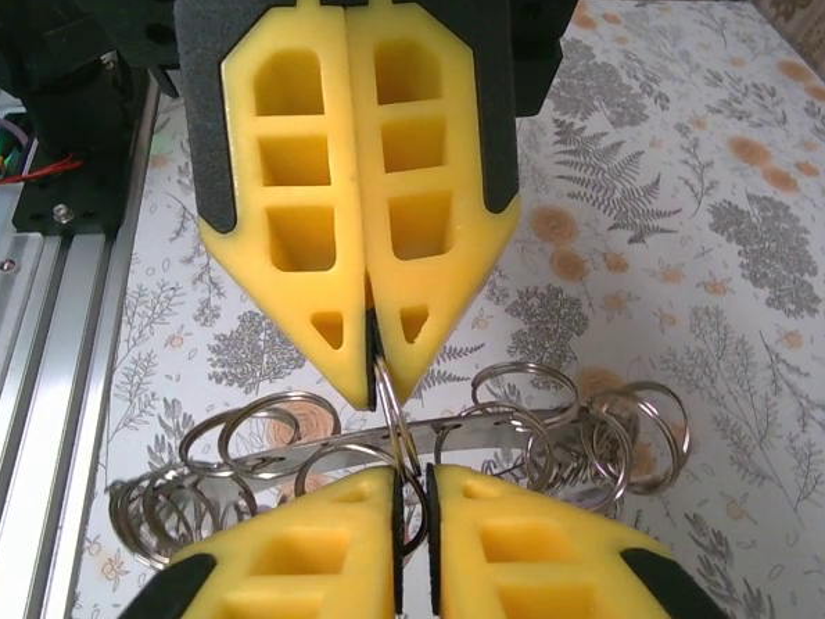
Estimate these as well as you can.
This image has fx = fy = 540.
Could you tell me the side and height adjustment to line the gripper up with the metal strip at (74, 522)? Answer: Left 0.179 m, down 0.164 m
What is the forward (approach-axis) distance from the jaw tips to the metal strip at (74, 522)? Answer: 0.137 m
